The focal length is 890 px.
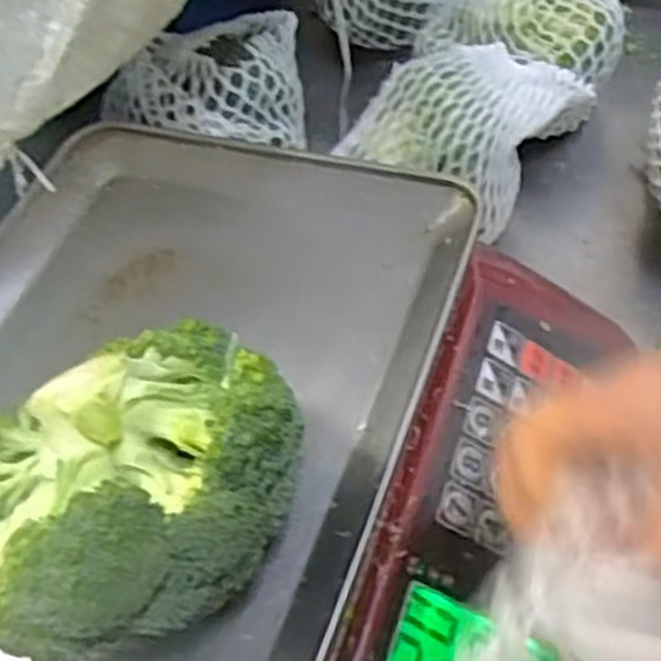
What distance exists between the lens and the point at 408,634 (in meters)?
0.39

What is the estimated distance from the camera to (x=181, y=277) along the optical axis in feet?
1.56

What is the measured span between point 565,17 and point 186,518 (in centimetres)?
42.5

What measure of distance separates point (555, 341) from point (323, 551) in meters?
0.17

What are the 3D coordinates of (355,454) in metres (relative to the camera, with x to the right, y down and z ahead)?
(0.012, 0.052, 0.391)

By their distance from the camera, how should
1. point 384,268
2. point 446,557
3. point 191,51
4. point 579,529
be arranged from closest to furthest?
point 579,529 < point 446,557 < point 384,268 < point 191,51

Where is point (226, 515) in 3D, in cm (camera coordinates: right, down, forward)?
(-3.2, 5.8, 30.6)

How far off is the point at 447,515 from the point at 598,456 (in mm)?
147

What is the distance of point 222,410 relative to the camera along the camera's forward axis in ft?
1.03

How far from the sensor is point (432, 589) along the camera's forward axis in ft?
1.29

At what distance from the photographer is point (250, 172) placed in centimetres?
48.8

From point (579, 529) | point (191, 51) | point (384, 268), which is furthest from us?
point (191, 51)

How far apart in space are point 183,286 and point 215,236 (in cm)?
3.2

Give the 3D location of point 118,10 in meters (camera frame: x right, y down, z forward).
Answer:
(-0.101, -0.154, 0.440)

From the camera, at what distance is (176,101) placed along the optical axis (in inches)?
23.41

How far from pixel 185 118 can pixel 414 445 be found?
11.52 inches

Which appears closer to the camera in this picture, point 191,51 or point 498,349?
point 498,349

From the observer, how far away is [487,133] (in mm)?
510

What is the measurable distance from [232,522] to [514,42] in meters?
0.40

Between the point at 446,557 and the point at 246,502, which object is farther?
the point at 446,557

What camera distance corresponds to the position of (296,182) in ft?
1.57

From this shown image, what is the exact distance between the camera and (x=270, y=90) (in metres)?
0.61
